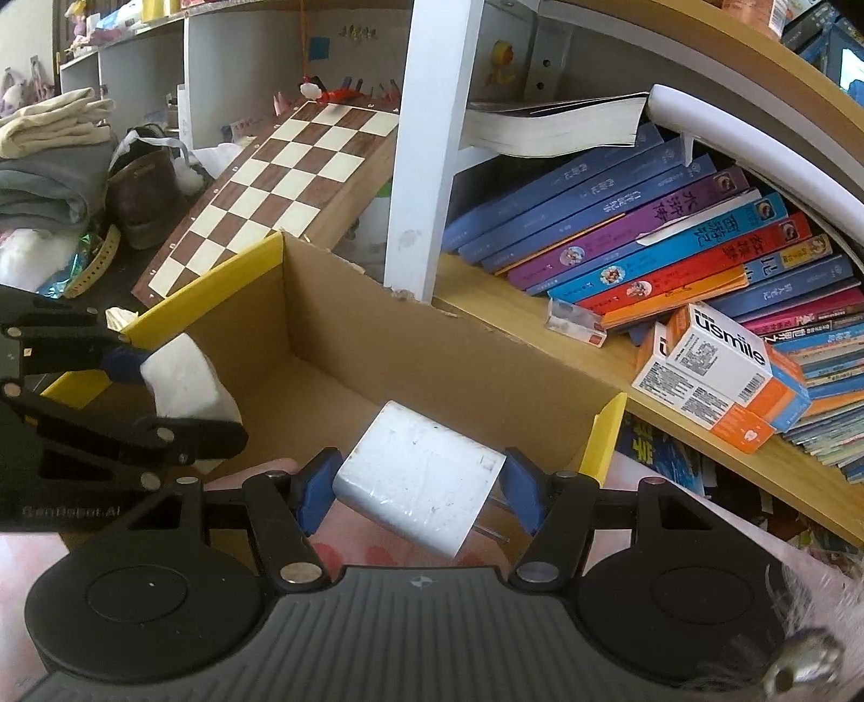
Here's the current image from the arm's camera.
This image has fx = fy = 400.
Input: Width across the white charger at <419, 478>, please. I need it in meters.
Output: 0.046 meters
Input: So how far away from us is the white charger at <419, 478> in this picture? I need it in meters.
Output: 0.125 meters
